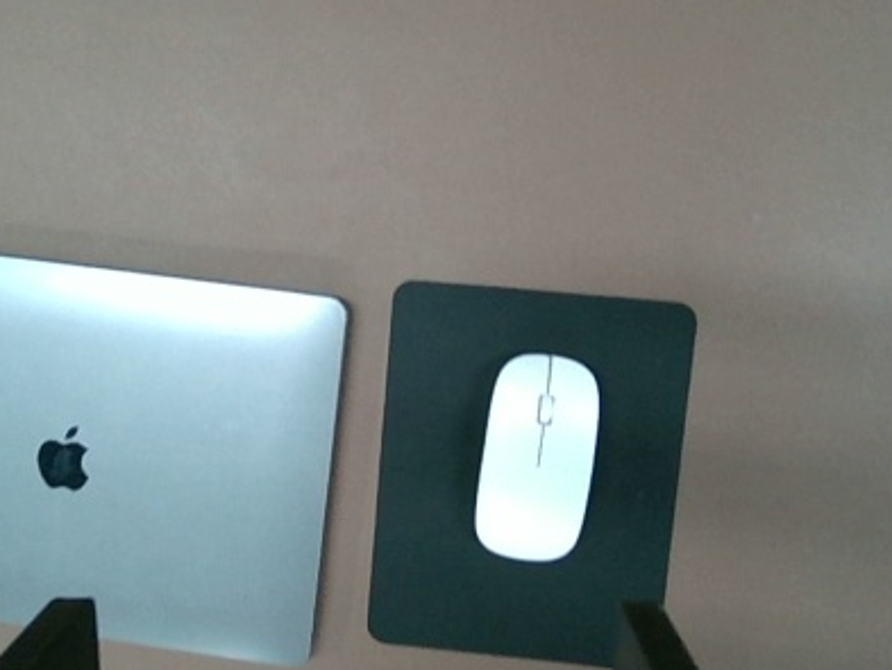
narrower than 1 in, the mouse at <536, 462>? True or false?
false
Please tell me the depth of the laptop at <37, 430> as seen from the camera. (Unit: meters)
0.49
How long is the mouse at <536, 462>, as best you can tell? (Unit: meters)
0.11
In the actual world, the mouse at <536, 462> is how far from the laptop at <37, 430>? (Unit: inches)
11
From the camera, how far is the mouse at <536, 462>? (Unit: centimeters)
46
